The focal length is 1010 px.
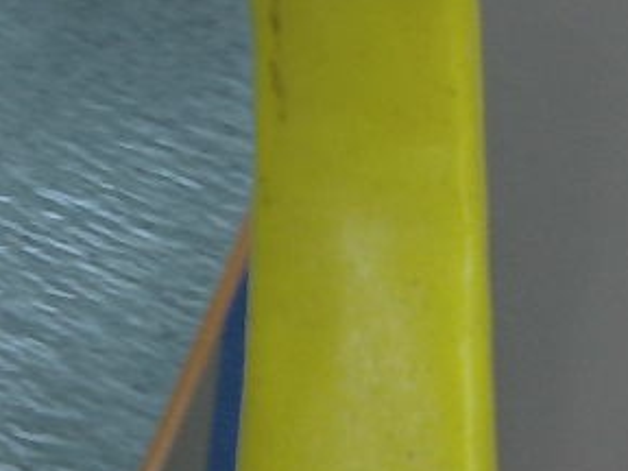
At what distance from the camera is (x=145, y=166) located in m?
0.225

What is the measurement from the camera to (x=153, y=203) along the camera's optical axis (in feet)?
0.737

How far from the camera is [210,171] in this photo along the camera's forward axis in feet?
0.743

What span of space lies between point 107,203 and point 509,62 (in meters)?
0.160

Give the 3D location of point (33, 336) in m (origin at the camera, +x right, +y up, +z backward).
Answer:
(-0.061, -0.022, -0.218)

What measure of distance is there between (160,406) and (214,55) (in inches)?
3.10

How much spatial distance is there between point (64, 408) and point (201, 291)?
0.039m

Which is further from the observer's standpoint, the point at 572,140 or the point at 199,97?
the point at 572,140

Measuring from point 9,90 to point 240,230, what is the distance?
0.059m

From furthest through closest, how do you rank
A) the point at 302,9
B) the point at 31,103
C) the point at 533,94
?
1. the point at 533,94
2. the point at 31,103
3. the point at 302,9

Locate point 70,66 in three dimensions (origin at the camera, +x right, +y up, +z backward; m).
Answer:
(-0.054, 0.037, -0.220)

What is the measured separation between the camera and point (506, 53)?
12.94 inches

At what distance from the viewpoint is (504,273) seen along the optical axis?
333 millimetres

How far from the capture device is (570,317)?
0.346 m

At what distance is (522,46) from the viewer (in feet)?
1.087

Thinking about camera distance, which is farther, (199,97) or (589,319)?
(589,319)

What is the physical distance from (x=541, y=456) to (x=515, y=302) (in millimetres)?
53

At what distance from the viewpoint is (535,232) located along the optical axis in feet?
1.108

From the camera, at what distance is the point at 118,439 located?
0.722ft

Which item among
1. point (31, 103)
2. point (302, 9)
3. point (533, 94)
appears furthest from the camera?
point (533, 94)

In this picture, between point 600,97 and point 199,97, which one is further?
point 600,97

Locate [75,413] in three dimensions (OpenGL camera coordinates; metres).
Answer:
(-0.052, -0.038, -0.219)
